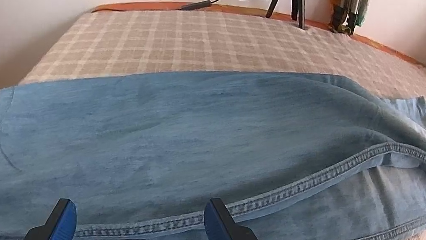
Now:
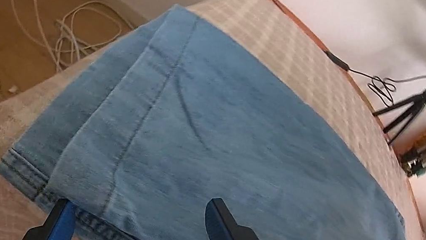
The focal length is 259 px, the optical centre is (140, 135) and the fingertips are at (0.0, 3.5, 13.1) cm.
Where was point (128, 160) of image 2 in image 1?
out of view
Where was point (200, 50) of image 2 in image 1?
[14, 110]
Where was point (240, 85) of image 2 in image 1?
[51, 112]
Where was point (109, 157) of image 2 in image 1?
out of view
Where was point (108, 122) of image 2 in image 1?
out of view
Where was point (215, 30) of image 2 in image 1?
[30, 86]
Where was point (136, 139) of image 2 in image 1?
out of view
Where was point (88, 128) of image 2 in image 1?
out of view
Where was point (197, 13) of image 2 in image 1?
[23, 81]
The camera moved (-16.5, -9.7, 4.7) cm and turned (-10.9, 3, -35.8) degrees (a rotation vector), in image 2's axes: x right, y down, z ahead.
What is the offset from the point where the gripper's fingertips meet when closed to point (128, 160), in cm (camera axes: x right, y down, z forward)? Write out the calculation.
Same point in image 1: out of view, so can't triangulate
Depth ≈ 15.0 cm
Right of the camera = (x − centre x) × depth ÷ focal length = (128 − 140) × 15.0 ÷ 259 = -0.7 cm
Down from the camera = (y − centre y) × depth ÷ focal length = (160 − 135) × 15.0 ÷ 259 = 1.4 cm
Offset = (right, down, depth) − fingertips = (-0.7, 1.4, 15.0) − (0.0, 3.5, 13.1) = (-0.7, -2.1, 1.9) cm
Is that point where the fingertips would close? no
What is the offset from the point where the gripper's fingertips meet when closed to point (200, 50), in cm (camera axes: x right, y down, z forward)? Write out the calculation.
Same point in image 1: (14, 110)
Lens distortion: too large to triangulate
Depth ≈ 23.0 cm
Right of the camera ≈ 5.6 cm
Down from the camera ≈ -8.1 cm
Offset = (right, down, depth) − fingertips = (5.6, -8.1, 23.0) − (0.0, 3.5, 13.1) = (5.6, -11.6, 9.9) cm
Is that point where the fingertips would close? no
